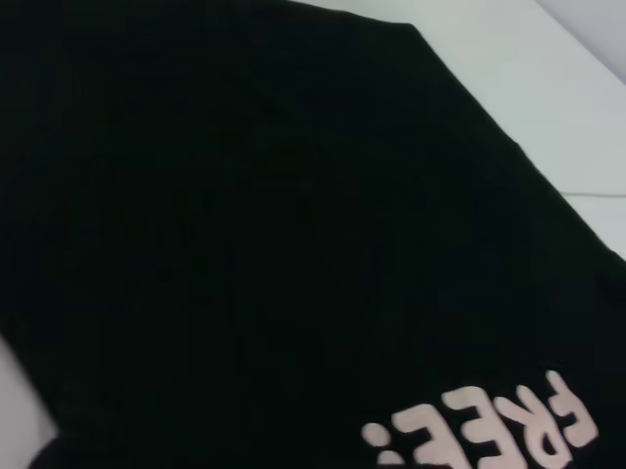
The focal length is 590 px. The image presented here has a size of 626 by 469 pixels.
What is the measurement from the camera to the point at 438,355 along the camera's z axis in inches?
13.90

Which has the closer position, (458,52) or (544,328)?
(544,328)

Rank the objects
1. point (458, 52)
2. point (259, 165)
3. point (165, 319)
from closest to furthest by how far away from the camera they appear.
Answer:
point (165, 319)
point (259, 165)
point (458, 52)

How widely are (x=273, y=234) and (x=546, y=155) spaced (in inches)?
14.45

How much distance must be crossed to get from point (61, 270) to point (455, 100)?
1.451 feet

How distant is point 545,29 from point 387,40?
0.386 meters

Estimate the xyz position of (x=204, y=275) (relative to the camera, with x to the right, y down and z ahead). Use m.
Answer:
(-0.055, 0.021, 0.324)

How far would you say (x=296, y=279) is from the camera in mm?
349

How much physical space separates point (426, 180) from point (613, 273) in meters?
0.171

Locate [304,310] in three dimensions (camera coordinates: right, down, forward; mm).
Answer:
(-1, 41, 336)

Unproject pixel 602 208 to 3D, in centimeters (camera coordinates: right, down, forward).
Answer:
(28.6, -2.8, 58.3)

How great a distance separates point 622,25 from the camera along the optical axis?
0.880 metres

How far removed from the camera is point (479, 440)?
12.69 inches

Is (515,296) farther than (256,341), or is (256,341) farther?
(515,296)

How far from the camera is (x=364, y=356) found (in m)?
0.330

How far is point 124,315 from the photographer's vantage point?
0.288m

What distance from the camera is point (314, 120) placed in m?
0.478

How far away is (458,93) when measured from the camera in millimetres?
619

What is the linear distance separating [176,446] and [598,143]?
2.018 ft

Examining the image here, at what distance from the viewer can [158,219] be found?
339 mm

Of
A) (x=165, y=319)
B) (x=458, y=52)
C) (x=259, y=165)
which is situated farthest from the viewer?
(x=458, y=52)

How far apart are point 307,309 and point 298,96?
0.734 feet

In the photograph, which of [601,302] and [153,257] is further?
[601,302]
